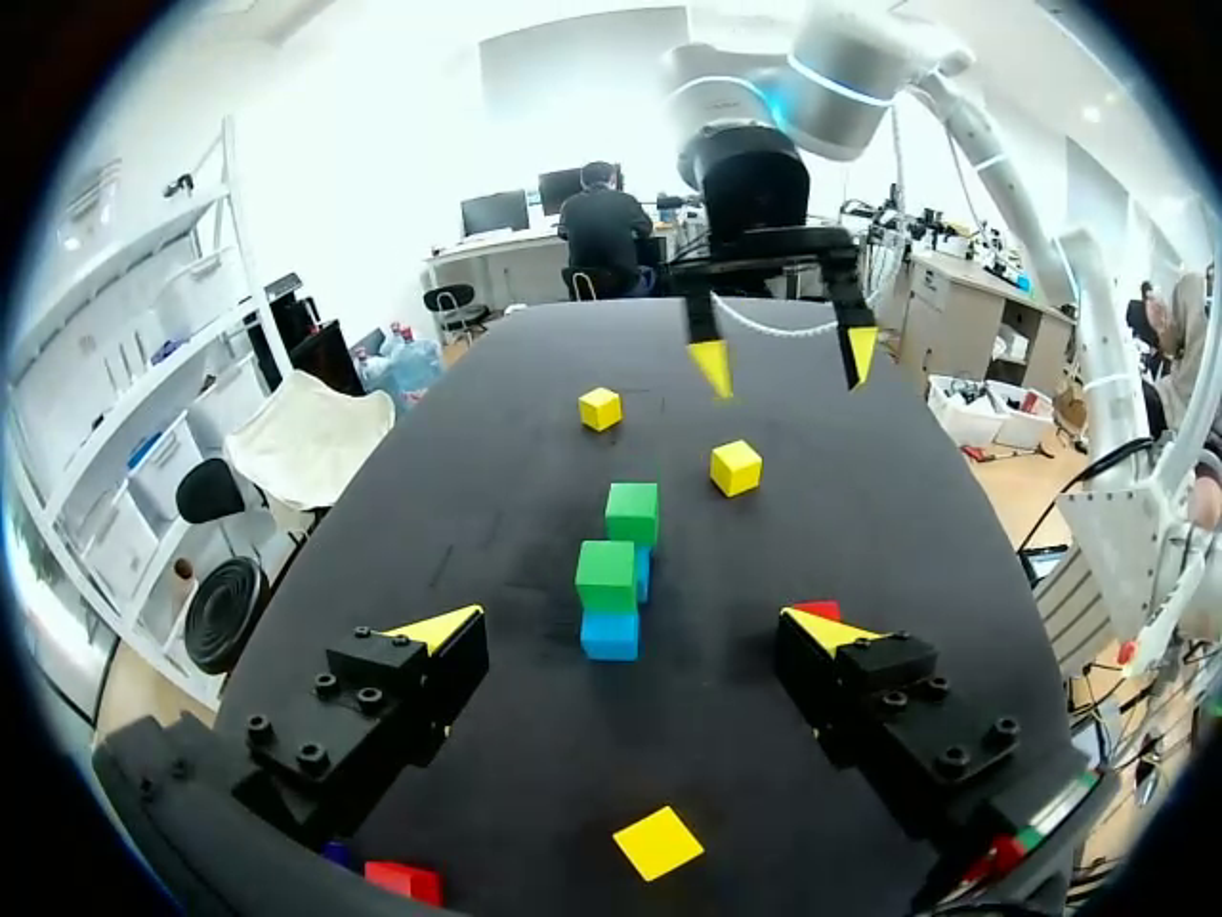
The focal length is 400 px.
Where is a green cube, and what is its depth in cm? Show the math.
Position in the image: (604, 581)
Edge pixels: (606, 541), (606, 612)
Apparent size = 612 - 541 = 71 px
Physical size ≈ 4.0 cm
Distance from the camera = focal length * physical size / apparent size = 400 * 4.0 / 71 = 22.5 cm
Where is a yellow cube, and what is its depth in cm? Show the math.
Position in the image: (736, 469)
Edge pixels: (728, 444), (744, 491)
Apparent size = sqrt((744 - 728)^2 + (491 - 444)^2) = 50 px
Physical size ≈ 4.0 cm
Distance from the camera = focal length * physical size / apparent size = 400 * 4.0 / 50 = 32.0 cm
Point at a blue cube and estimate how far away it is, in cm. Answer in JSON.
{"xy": [608, 631], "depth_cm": 21.1}
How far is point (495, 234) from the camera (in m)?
2.575
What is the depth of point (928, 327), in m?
1.477
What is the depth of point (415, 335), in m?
1.818
